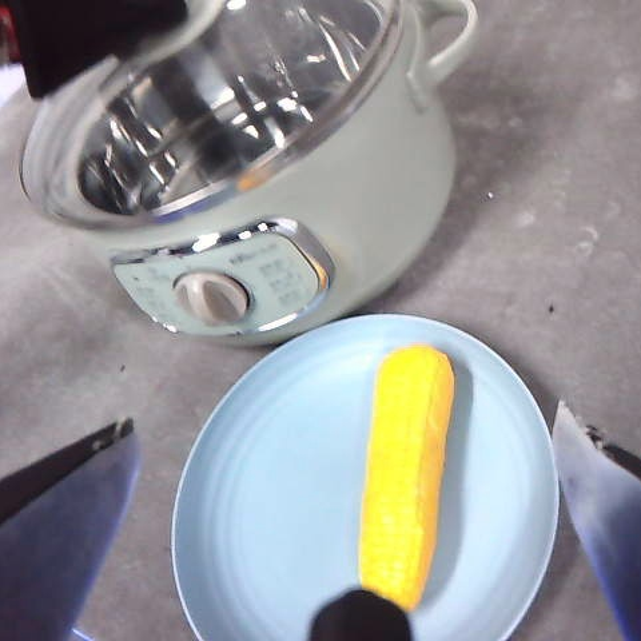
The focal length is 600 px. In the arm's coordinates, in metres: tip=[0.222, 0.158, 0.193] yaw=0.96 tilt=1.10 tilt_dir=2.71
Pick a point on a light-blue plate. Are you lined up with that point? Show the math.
Light-blue plate: pixel (265, 530)
Going straight down, the gripper lands at: (476, 624)
Error right in the image ≈ -0.108 m
Error up in the image ≈ 0.055 m
Image right, in the arm's axes = (cos(yaw), sin(yaw)) = (cos(0.96), sin(0.96)) = (0.574, 0.819)
Image up, in the arm's axes = (-sin(yaw), cos(yaw)) = (-0.819, 0.574)
Move = error right · image right + error up · image up = -0.108 · (0.574, 0.819) + 0.055 · (-0.819, 0.574) = (-0.107, -0.057) m
Target = tip + move = (0.222, 0.158) + (-0.107, -0.057) = (0.115, 0.101) m
Distance to move = √((-0.107)² + (-0.057)²) = 0.121 m
Lined up (within 0.02 m)? 0.121 ≥ 0.02, so no
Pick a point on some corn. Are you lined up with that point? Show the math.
Corn: pixel (413, 394)
Going straight down, the gripper lands at: (476, 624)
Error right in the image ≈ -0.014 m
Error up in the image ≈ 0.098 m
Image right, in the arm's axes = (cos(yaw), sin(yaw)) = (cos(0.96), sin(0.96)) = (0.574, 0.819)
Image up, in the arm's axes = (-sin(yaw), cos(yaw)) = (-0.819, 0.574)
Move = error right · image right + error up · image up = -0.014 · (0.574, 0.819) + 0.098 · (-0.819, 0.574) = (-0.088, 0.045) m
Target = tip + move = (0.222, 0.158) + (-0.088, 0.045) = (0.134, 0.203) m
Distance to move = √((-0.088)² + 0.045²) = 0.099 m
Lined up (within 0.02 m)? 0.099 ≥ 0.02, so no
